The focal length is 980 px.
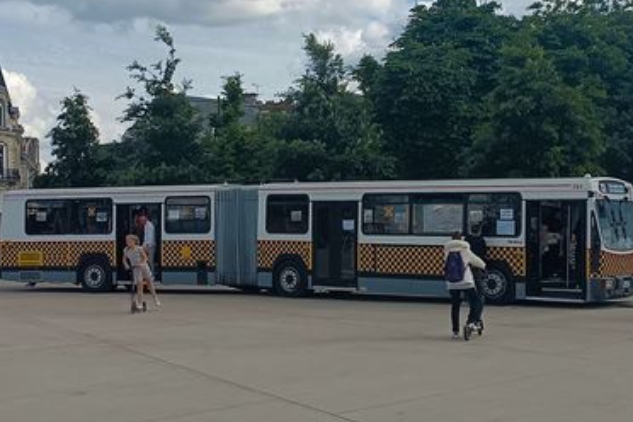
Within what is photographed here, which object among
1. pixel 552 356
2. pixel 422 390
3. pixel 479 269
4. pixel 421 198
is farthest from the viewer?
pixel 421 198

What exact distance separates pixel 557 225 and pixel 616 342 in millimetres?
7215

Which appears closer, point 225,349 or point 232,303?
point 225,349

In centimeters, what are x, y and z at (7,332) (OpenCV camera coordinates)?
(-534, 210, 1730)

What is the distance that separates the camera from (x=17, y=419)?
31.4ft

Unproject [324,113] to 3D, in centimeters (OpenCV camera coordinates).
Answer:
(30, -376, 3745)

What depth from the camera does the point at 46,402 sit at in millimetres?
10469

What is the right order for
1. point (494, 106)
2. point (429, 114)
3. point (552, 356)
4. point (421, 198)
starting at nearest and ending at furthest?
point (552, 356)
point (421, 198)
point (494, 106)
point (429, 114)

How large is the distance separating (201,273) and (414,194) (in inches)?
264

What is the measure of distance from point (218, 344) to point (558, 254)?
9683 mm

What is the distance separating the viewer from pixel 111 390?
36.6ft

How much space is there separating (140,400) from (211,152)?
3364 cm

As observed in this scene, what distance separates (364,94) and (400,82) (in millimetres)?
2862

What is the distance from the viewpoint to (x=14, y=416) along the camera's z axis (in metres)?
9.76

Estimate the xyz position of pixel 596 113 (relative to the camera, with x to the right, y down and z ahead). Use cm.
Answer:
(897, -314, 3078)

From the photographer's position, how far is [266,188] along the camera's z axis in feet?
85.1

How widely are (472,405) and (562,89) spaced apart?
20248 mm

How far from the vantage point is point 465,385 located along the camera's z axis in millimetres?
11076

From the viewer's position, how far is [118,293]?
27.3 metres

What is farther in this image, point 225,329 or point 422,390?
point 225,329

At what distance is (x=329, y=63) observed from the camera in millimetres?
39026

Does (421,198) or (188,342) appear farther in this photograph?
(421,198)

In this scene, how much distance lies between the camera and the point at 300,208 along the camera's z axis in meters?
25.3
